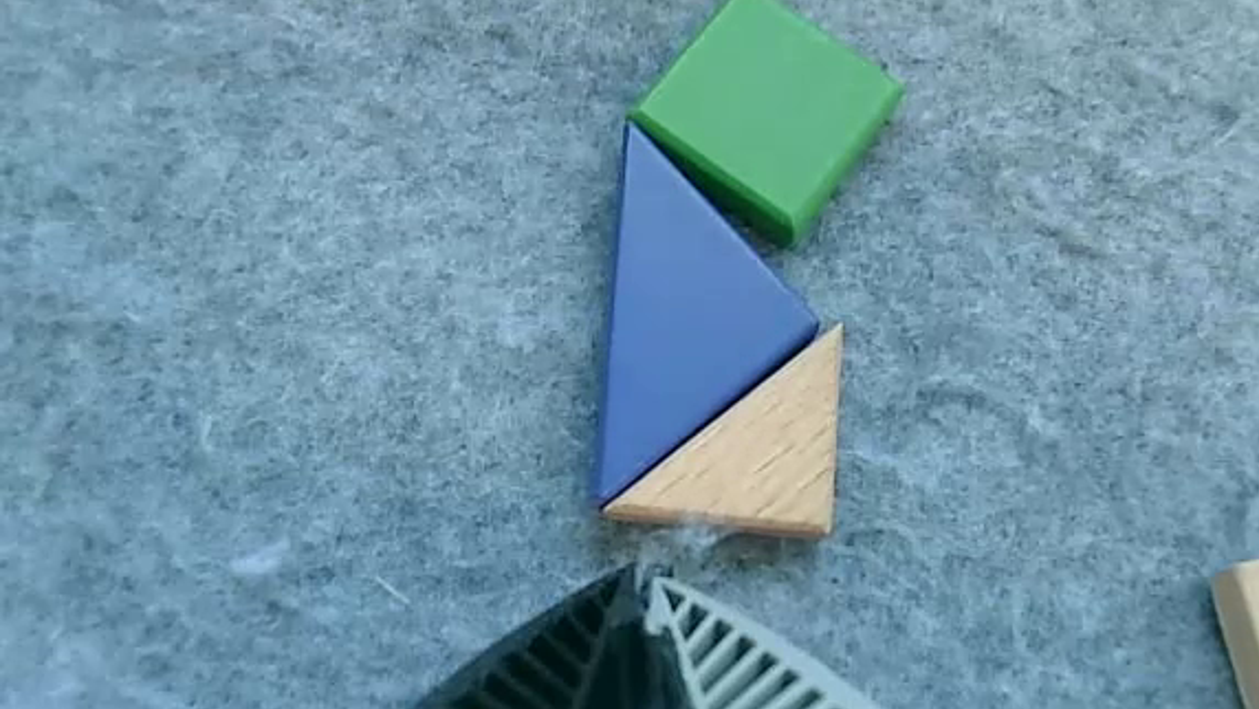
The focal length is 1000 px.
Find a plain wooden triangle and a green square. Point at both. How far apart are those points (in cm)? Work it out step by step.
Plain wooden triangle: at (760, 470), depth ~ 14.5 cm
Green square: at (769, 106), depth ~ 16.0 cm
Offset in the image plane ~ 5.7 cm
Depth offset = 16.0 - 14.5 = 1.5 cm
Total distance = sqrt(offset in the image plane**2 + depth offset**2) = sqrt(5.7**2 + 1.5**2) = 5.9 cm
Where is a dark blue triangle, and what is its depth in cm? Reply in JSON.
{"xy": [685, 329], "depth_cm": 15.1}
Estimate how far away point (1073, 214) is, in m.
0.166
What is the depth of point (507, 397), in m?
0.150
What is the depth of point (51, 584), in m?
0.136
